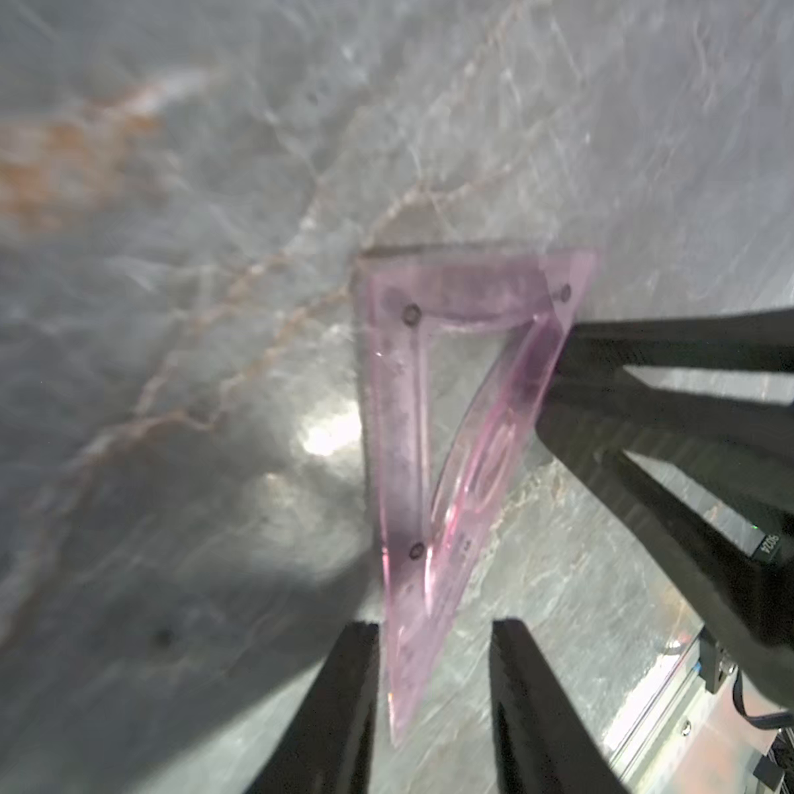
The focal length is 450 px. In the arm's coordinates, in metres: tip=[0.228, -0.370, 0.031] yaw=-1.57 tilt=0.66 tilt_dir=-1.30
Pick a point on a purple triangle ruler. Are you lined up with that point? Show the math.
Purple triangle ruler: at (450, 293)
Going straight down, the gripper lands at: (394, 609)
Offset right in the picture ≈ 0.014 m
Offset up in the picture ≈ 0.067 m
Picture right, in the arm's axes = (cos(yaw), sin(yaw)) = (cos(-1.57), sin(-1.57)) = (0.001, -1.000)
Picture up, in the arm's axes = (-sin(yaw), cos(yaw)) = (1.000, 0.001)
Move = offset right * picture right + offset up * picture up = 0.014 * (0.001, -1.000) + 0.067 * (1.000, 0.001) = (0.067, -0.014) m
Goal = tip + move = (0.228, -0.370) + (0.067, -0.014) = (0.295, -0.384) m
Length of the move = sqrt(0.067^2 + (-0.014)^2) = 0.068 m
Lined up (within 0.02 m)? 0.068 >= 0.02, so no
